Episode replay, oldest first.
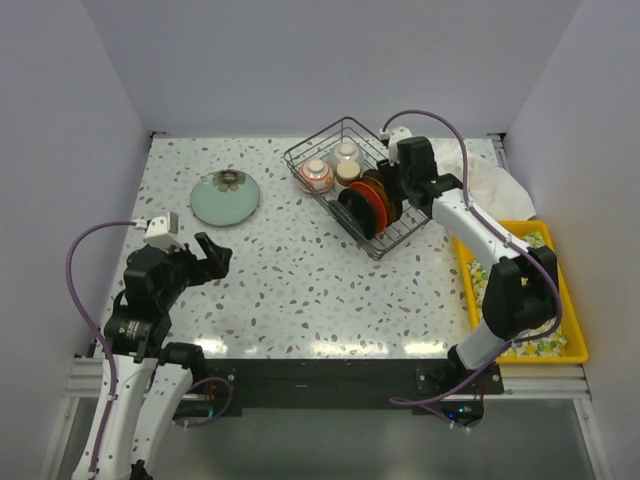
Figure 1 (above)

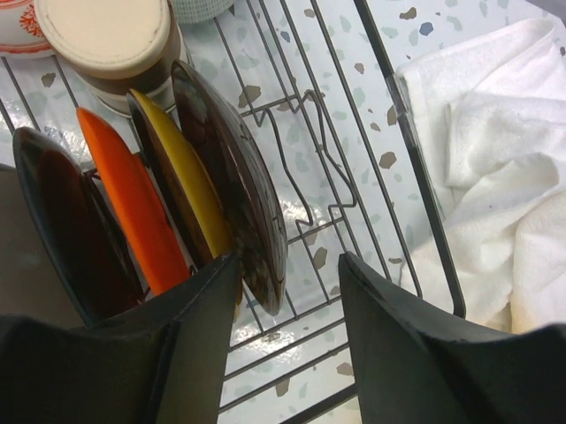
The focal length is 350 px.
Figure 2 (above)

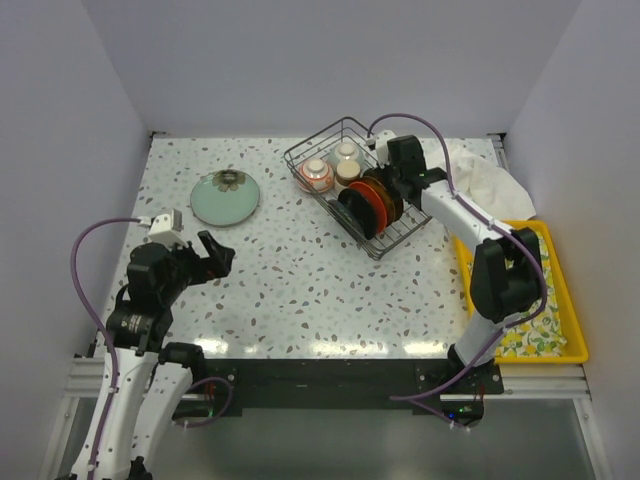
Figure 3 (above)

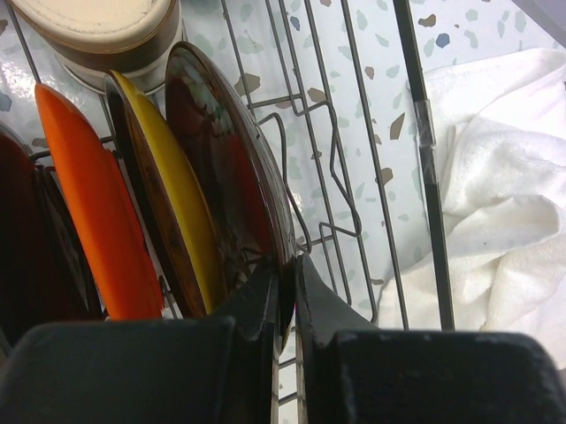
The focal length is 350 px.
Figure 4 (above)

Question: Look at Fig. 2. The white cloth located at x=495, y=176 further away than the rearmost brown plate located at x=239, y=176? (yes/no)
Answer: Yes.

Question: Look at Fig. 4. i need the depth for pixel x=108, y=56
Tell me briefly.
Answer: 15.0 cm.

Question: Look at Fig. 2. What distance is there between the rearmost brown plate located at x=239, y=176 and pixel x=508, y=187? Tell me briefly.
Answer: Estimated: 25.1 cm.

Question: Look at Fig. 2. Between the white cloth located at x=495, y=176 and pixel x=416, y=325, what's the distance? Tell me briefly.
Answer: Roughly 27.9 cm in a straight line.

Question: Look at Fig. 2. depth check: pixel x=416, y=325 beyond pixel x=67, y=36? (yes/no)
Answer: No.

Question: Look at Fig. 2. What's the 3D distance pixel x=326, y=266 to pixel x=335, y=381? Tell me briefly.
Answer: Approximately 10.9 cm.

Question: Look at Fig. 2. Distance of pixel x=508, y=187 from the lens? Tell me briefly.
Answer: Looks like 29.0 cm.

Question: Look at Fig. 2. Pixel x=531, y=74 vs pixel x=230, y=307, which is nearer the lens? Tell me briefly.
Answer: Pixel x=230, y=307 is the nearer one.

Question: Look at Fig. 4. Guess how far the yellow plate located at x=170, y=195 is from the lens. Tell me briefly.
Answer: Close to 11.3 cm.

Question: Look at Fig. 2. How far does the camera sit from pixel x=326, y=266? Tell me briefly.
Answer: Depth: 31.9 cm.

